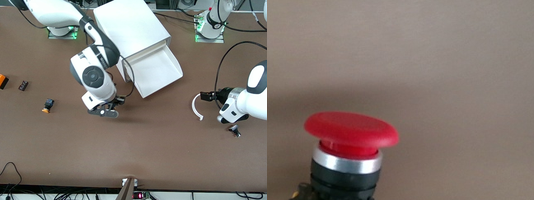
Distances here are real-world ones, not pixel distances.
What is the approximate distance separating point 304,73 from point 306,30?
42 mm

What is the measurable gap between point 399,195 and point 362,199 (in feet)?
0.71

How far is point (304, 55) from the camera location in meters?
0.31

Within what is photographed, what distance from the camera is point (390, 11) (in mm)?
311

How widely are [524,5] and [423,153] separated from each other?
16.9 cm

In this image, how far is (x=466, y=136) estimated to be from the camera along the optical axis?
33.6 centimetres

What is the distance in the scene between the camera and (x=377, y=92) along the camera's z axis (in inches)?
12.58

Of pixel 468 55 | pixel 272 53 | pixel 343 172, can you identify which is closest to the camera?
pixel 343 172

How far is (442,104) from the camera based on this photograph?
1.078 feet

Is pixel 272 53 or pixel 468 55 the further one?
pixel 468 55

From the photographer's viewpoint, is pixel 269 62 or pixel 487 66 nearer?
pixel 269 62

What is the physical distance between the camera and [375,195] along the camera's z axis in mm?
333

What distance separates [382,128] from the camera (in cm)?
13.8

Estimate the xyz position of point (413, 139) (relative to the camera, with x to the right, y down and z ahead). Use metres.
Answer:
(0.012, 0.041, 0.330)

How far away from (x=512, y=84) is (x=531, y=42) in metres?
0.04

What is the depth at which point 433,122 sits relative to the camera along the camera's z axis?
13.00 inches

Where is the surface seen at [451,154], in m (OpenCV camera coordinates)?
(0.052, 0.057, 0.337)

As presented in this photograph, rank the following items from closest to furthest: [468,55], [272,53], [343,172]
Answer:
1. [343,172]
2. [272,53]
3. [468,55]

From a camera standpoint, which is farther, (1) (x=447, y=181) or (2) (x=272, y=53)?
(1) (x=447, y=181)

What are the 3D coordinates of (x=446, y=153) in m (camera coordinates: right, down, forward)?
(0.046, 0.056, 0.336)

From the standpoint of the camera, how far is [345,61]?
0.31 meters

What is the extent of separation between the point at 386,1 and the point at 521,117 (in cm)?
17.7

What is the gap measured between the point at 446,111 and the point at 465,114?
19 mm
